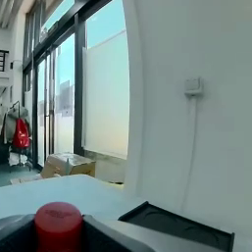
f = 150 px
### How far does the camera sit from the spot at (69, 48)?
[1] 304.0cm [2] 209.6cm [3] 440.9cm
[2]

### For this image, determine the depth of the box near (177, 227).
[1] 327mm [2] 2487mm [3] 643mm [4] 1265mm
[1]

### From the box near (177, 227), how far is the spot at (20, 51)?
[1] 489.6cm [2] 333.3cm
[1]

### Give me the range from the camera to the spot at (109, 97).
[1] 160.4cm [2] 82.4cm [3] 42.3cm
[1]

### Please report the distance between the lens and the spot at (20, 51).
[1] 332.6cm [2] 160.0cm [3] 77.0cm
[1]

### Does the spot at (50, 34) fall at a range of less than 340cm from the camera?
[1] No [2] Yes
[2]

